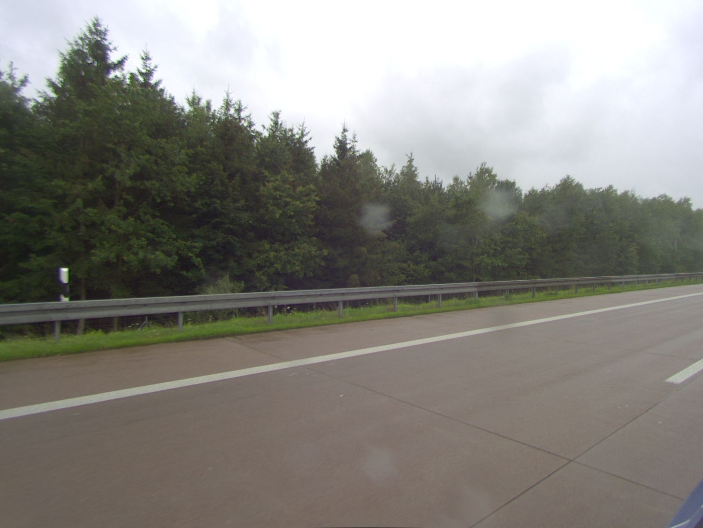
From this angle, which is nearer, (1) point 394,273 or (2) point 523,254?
(1) point 394,273

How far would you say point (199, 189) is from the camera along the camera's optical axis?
956 inches

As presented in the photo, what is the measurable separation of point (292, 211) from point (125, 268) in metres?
8.80

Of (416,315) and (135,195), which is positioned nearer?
(416,315)

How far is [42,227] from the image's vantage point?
1974cm

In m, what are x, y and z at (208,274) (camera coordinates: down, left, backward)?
(0.57, 7.80, -24.20)

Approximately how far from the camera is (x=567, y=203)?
52378mm

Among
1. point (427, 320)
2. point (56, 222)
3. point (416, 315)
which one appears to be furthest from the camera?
point (56, 222)

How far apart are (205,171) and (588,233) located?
163ft

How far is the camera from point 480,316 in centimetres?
1159

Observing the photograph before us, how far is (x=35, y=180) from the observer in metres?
19.2

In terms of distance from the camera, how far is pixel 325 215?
29.2m

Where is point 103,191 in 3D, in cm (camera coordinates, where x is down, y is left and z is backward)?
(-335, 1180, -2131)

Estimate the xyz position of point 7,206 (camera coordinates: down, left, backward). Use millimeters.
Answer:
(-2604, 16096, -21149)

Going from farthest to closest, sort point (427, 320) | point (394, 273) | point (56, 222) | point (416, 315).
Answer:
point (394, 273), point (56, 222), point (416, 315), point (427, 320)

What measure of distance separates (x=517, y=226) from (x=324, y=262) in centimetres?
2231

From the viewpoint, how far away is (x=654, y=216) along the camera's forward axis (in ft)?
230

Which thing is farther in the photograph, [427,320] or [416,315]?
[416,315]

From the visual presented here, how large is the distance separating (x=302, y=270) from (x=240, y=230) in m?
4.05

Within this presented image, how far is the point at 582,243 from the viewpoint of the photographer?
52.3 meters

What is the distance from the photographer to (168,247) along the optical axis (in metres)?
21.8

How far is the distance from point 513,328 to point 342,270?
20.7 metres

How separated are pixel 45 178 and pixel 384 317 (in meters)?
18.0
